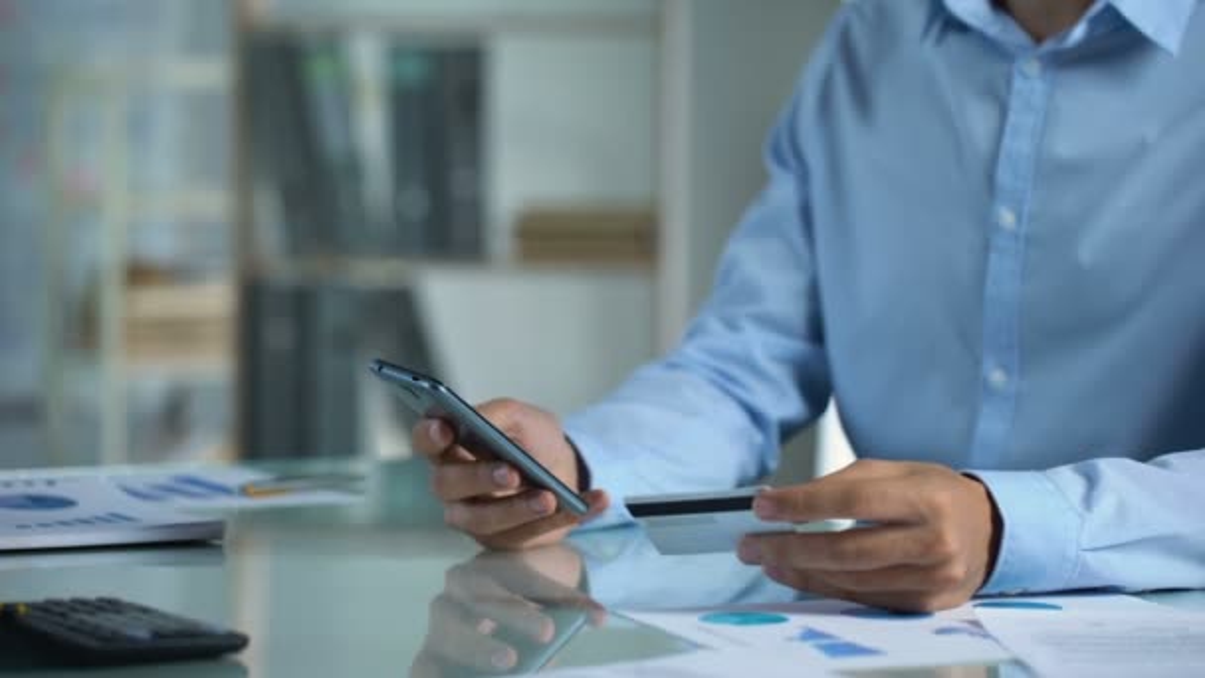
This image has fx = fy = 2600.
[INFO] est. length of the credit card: 0.087 m
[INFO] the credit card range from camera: 1.124 m
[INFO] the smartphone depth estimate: 1.221 m
